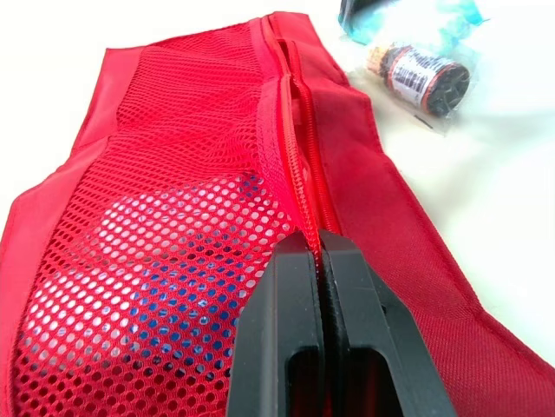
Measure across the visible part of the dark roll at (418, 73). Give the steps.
Actual size ≈ 2.9 cm
Endpoints: (398, 101), (432, 55)
Size in the image = √((432 - 398)² + (101 - 55)²) = 57 px
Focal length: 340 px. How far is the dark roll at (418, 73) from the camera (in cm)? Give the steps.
Depth = focal length × actual size / size in the image = 340 × 2.9 / 57 = 17.3 cm
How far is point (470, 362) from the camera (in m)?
0.10
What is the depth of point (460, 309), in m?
0.12
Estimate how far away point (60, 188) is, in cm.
16.1
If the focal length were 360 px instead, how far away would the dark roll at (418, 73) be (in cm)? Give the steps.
Depth = focal length × actual size / size in the image = 360 × 2.9 / 57 = 18.3 cm
